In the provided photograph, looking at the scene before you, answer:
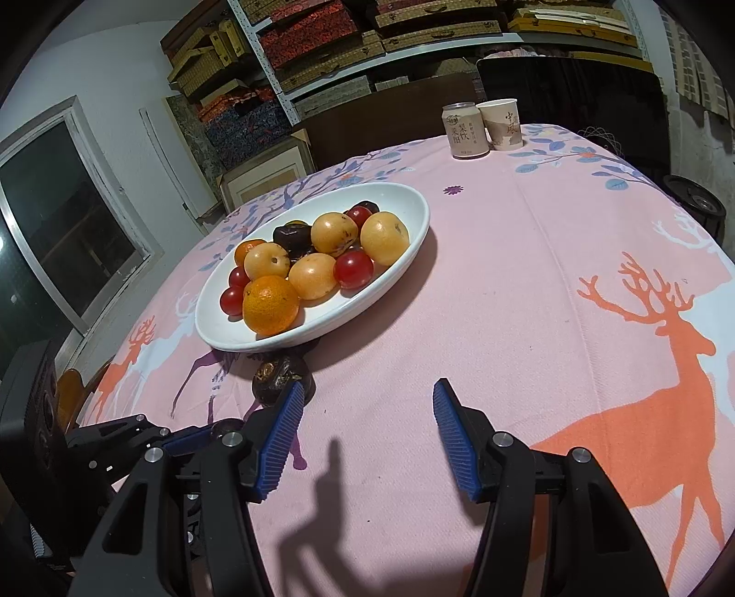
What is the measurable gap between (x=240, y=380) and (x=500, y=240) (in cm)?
24.8

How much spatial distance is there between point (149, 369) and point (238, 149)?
1.604m

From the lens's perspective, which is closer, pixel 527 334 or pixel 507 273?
pixel 527 334

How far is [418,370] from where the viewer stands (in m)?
0.164

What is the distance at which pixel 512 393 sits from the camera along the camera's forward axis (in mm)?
131

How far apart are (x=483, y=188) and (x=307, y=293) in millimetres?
243

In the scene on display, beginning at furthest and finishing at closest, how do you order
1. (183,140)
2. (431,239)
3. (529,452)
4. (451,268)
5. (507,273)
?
(183,140) > (431,239) > (451,268) > (507,273) > (529,452)

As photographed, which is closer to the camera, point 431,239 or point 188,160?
point 431,239

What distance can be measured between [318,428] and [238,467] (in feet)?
0.315

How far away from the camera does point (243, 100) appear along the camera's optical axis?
1.234 metres

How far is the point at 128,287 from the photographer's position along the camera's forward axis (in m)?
0.997

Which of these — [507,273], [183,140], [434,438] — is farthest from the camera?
[183,140]

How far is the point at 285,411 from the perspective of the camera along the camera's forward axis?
96mm

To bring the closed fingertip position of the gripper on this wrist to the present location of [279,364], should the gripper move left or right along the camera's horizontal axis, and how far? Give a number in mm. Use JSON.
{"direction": "left", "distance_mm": 60}

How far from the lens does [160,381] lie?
0.256 metres

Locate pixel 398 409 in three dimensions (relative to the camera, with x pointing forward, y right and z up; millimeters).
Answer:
(151, 16, -53)

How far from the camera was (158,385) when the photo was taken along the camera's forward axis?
0.251 meters

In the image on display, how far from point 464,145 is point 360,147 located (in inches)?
38.72

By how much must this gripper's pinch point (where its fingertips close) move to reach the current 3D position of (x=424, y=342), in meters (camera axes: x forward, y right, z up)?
(0.048, 0.034, 0.018)

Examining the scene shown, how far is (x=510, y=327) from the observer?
159 mm

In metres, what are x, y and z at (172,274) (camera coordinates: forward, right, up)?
(0.504, -0.429, 0.084)

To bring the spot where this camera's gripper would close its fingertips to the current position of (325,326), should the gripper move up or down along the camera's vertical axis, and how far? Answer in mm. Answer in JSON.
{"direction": "up", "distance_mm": 28}

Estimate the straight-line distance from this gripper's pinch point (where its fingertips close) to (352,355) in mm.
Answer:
64

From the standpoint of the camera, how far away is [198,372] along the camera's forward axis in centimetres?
24.0

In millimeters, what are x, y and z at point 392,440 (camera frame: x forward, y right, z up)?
(139, 12, -67)

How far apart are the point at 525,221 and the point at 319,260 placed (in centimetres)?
19.1
